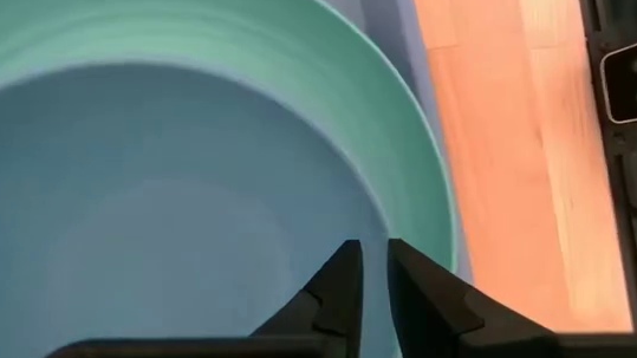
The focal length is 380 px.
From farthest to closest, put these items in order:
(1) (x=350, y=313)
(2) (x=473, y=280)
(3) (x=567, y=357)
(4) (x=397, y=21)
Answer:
(2) (x=473, y=280) > (4) (x=397, y=21) > (1) (x=350, y=313) > (3) (x=567, y=357)

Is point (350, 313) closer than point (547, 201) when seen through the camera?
Yes

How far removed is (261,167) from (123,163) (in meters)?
0.061

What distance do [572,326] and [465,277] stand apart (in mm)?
99

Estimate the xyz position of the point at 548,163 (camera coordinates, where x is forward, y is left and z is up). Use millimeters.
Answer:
(244, -152, 10)

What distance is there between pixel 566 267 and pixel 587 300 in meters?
0.030

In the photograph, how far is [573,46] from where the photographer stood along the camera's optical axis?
0.243 meters

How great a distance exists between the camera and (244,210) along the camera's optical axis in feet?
0.600

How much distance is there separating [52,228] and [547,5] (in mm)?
302

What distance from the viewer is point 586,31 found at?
24.3cm

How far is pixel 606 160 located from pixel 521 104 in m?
0.079

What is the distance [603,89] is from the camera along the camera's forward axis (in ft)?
0.777

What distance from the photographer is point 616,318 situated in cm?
25.6

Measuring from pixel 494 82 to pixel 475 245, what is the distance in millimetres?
102

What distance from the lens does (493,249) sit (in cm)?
23.8

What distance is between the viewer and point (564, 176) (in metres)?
0.247

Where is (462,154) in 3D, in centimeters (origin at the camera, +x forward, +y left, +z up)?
(23.2, -8.9, 1.5)

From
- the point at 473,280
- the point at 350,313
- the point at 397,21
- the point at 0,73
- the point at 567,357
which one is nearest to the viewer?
the point at 567,357

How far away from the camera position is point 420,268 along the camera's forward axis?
83mm

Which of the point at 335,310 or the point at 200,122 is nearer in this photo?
the point at 335,310

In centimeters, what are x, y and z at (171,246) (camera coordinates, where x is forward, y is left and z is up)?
(18.0, 6.8, -3.1)

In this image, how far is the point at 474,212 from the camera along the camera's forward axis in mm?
235

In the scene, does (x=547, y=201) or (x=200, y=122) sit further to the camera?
(x=547, y=201)
